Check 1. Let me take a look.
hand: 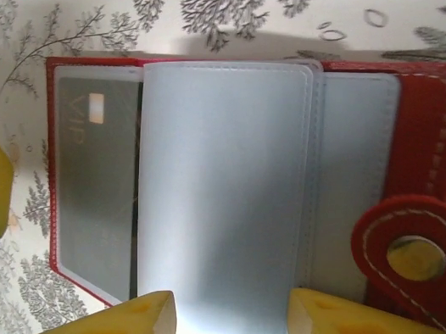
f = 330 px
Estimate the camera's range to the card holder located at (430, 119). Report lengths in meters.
I'd say 0.071m.
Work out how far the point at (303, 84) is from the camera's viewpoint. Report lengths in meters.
I'd say 0.081m.
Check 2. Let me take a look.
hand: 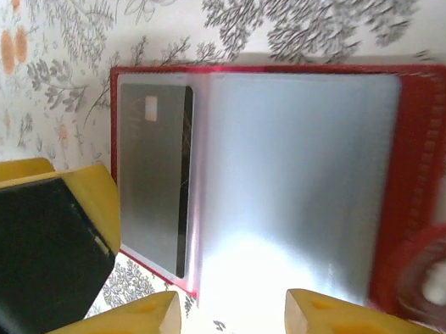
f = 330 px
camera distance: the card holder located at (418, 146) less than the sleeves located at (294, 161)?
Yep.
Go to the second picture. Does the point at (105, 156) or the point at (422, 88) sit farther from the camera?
The point at (105, 156).
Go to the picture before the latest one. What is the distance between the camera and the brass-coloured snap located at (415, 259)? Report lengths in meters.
Looks like 0.071m.
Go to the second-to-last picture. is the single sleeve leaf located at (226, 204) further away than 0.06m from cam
Yep.
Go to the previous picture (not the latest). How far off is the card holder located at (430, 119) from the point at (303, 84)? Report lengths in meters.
About 0.029m, straight-line.
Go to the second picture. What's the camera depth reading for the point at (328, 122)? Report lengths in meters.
About 0.102m from the camera.
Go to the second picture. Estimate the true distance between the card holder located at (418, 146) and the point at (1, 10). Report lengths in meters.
roughly 0.371m
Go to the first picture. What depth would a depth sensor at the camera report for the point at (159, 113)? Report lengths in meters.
0.104m.
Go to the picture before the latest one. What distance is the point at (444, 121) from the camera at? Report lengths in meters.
0.069m, roughly.
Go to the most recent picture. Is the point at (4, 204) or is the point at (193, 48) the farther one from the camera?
The point at (193, 48), I'd say.
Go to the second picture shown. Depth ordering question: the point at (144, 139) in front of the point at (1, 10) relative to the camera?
Yep.
